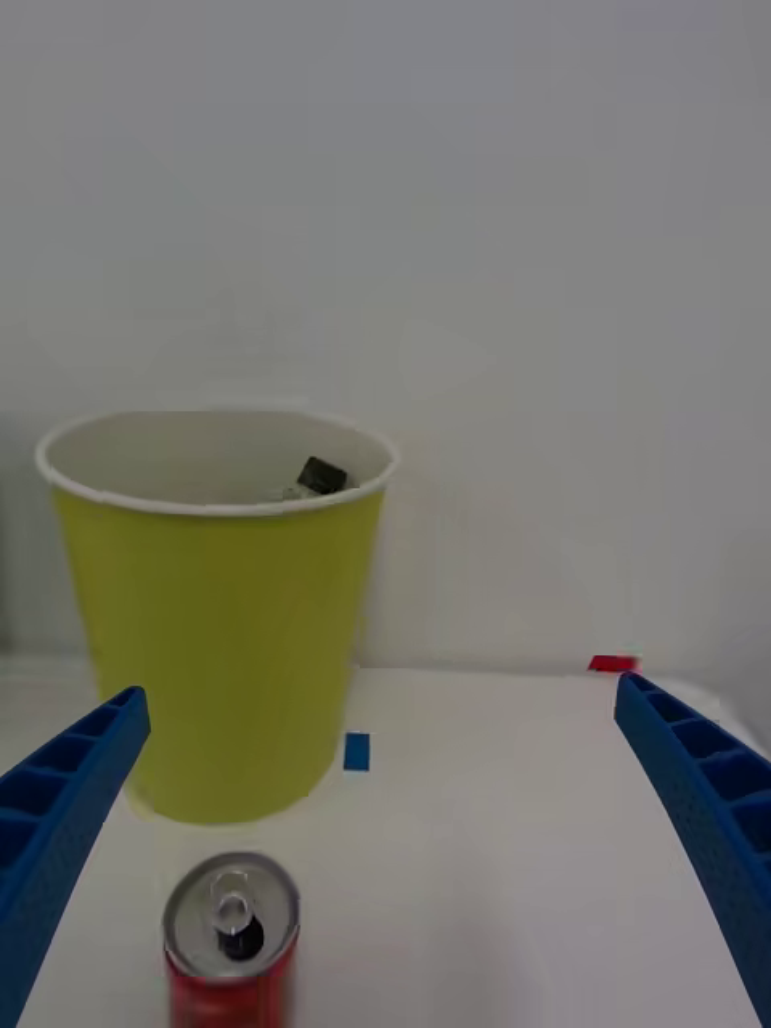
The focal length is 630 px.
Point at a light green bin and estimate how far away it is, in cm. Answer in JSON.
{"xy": [225, 643], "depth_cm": 33.1}
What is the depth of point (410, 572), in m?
0.527
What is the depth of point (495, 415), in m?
0.473
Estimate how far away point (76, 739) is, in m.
0.120
